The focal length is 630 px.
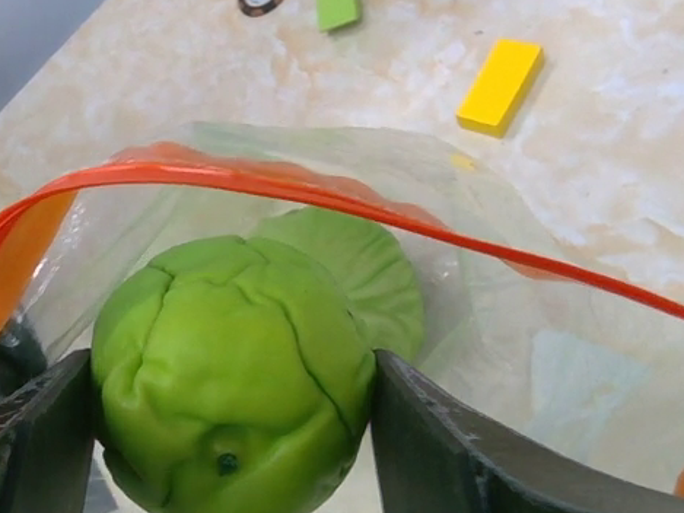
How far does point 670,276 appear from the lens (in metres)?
0.296

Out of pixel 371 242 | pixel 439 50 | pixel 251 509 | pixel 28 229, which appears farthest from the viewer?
pixel 439 50

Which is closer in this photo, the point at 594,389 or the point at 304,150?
the point at 594,389

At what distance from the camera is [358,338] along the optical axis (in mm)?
133

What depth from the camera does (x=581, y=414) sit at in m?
0.286

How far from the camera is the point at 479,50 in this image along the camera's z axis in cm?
37.5

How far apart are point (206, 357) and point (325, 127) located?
11.67 inches

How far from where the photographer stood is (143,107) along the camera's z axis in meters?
0.460

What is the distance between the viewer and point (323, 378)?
12.2 cm

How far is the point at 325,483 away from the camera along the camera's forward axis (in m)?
0.125

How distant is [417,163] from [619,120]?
99mm

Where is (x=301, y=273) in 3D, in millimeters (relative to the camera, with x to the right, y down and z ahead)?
(-9, 4, 131)

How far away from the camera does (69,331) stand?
1.307ft

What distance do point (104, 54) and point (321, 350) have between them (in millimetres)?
462

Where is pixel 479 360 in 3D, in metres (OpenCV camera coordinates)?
(0.064, 0.050, 0.309)

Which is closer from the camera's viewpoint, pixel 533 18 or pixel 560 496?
pixel 560 496

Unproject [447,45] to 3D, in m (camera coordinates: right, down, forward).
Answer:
(0.059, -0.123, 0.383)

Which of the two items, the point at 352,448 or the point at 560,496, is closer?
the point at 560,496

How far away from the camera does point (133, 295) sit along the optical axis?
0.410ft

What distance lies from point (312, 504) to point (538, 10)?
1.074 ft

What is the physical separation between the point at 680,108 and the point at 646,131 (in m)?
0.018

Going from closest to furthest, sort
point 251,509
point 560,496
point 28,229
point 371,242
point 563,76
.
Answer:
point 560,496
point 28,229
point 251,509
point 371,242
point 563,76

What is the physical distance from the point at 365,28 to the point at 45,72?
0.294m
